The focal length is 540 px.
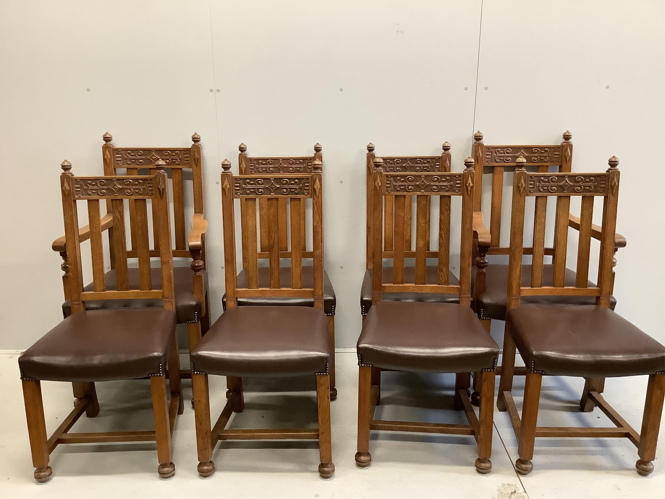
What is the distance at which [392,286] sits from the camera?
227cm

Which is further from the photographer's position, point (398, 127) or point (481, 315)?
point (398, 127)

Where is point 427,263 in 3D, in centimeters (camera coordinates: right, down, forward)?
(50, 7, 287)

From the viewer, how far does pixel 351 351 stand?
305cm

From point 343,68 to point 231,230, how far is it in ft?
3.50

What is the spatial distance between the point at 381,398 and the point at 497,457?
0.62 metres

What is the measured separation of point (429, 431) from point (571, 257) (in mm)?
1384

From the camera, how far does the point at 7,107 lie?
9.02ft

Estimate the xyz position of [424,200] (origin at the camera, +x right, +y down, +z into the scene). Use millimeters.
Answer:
(381, -202, 2234)

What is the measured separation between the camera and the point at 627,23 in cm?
260

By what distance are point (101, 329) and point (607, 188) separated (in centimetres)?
202

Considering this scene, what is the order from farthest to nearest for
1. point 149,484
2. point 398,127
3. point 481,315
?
point 398,127 → point 481,315 → point 149,484

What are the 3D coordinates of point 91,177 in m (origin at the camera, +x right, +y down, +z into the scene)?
(-0.94, -0.28, 2.10)

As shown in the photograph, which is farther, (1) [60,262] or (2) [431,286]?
(1) [60,262]

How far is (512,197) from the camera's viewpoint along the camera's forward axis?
243cm

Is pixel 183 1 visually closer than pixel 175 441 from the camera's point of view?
No

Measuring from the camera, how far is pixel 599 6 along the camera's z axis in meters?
2.59

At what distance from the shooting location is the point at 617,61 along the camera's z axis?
265 centimetres

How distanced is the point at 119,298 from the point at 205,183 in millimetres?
843

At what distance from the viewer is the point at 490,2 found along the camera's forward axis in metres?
2.61

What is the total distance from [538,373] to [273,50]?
6.28 feet

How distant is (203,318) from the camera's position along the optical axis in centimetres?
264

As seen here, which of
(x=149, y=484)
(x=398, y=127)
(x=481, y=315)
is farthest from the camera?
(x=398, y=127)
